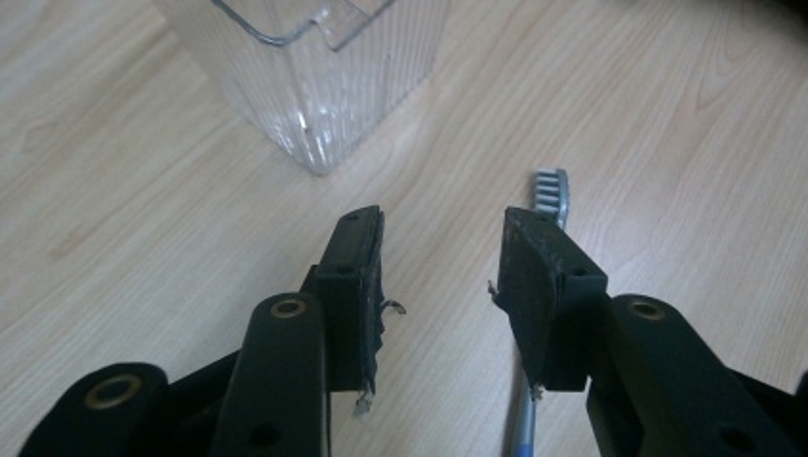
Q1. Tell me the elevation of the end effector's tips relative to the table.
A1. 9.2 cm.

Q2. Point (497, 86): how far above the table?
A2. 0.0 cm.

